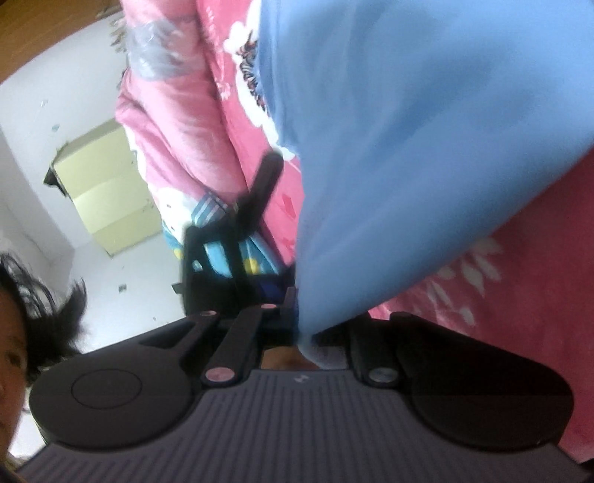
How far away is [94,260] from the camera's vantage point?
2017 millimetres

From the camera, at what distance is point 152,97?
0.50m

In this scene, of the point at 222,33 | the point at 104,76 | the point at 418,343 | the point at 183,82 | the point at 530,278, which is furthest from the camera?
the point at 104,76

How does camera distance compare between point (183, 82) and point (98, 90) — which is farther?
point (98, 90)

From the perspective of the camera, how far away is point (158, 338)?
72 mm

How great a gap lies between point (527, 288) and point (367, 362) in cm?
11.3

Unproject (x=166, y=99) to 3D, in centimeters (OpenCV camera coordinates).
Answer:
(-29.4, -28.9, 49.2)

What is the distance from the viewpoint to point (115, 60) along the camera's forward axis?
4.254 ft

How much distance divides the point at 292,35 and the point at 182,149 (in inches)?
19.99

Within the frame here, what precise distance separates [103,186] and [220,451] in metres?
2.12

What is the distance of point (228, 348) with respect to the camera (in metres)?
0.07

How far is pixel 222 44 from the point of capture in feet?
1.26

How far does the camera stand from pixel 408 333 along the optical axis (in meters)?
0.08

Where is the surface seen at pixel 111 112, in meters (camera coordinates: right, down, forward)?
(-1.441, -0.910, 1.557)

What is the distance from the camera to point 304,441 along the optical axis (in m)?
0.04

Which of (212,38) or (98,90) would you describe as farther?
(98,90)

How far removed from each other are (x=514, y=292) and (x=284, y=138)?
0.27 meters

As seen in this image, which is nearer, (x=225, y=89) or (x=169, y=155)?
(x=225, y=89)

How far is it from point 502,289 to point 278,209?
1.479ft

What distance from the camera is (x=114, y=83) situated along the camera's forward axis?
1418mm

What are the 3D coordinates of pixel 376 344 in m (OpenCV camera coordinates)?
(0.020, 0.031, 0.070)

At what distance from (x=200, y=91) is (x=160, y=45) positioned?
0.14 m

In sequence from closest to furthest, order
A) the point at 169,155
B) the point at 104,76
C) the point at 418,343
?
the point at 418,343 → the point at 169,155 → the point at 104,76
